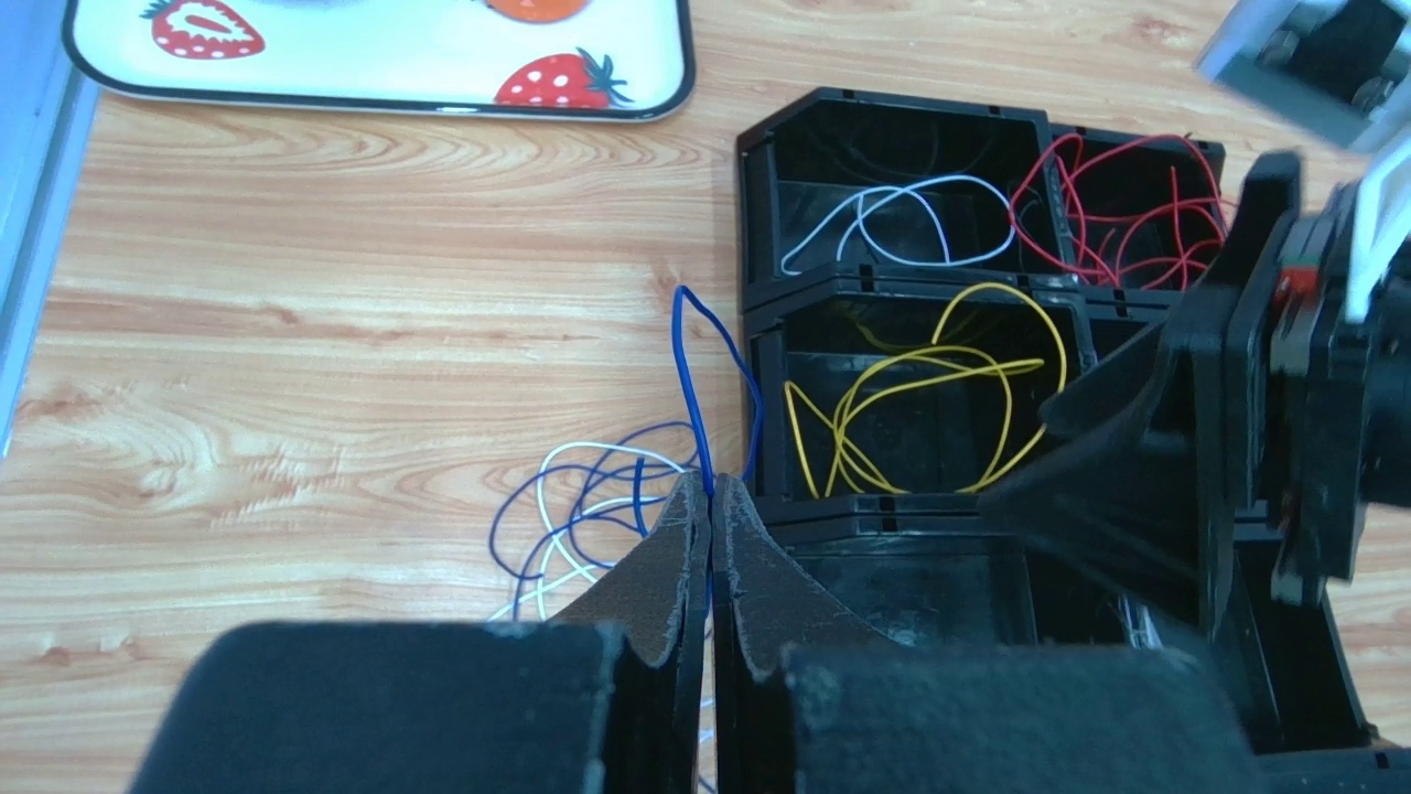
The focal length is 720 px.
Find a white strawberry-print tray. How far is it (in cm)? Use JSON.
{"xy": [570, 58], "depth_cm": 46.5}
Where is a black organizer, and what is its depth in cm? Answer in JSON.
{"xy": [938, 577], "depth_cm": 40.3}
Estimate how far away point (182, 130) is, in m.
0.404
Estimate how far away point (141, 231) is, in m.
0.382
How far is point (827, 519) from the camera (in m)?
0.336
